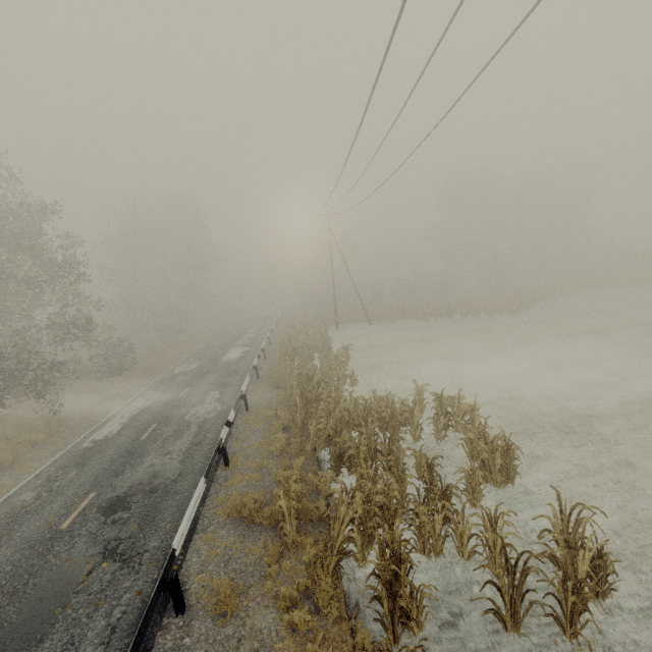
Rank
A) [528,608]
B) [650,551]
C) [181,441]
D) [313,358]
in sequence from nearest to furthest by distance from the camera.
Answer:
[528,608]
[650,551]
[181,441]
[313,358]

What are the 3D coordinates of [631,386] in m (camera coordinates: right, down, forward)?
(13.26, 2.64, 14.17)

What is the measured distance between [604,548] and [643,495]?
2512mm

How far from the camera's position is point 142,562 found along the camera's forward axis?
7734mm

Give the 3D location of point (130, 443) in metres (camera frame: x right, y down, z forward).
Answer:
(-8.36, 5.04, 13.97)

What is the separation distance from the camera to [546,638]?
5.66m

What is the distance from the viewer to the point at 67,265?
1825cm

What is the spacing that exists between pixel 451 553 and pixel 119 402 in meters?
20.0

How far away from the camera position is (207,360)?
2784 centimetres

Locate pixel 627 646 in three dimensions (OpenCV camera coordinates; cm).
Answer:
(499, 531, 540)

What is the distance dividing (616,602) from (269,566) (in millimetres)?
6828

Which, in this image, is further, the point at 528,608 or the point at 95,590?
the point at 95,590

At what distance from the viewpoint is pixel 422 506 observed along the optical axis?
720cm

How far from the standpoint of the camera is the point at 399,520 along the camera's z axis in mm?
6781

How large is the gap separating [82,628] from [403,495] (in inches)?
287

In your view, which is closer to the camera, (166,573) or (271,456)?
(166,573)

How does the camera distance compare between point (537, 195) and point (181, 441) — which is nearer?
point (181, 441)

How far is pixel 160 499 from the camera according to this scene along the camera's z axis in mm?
9977

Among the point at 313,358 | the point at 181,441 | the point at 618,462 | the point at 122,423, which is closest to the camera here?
the point at 618,462

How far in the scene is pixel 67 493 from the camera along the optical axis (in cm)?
1093

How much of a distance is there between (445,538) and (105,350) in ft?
94.1

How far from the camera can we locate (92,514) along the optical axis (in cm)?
962
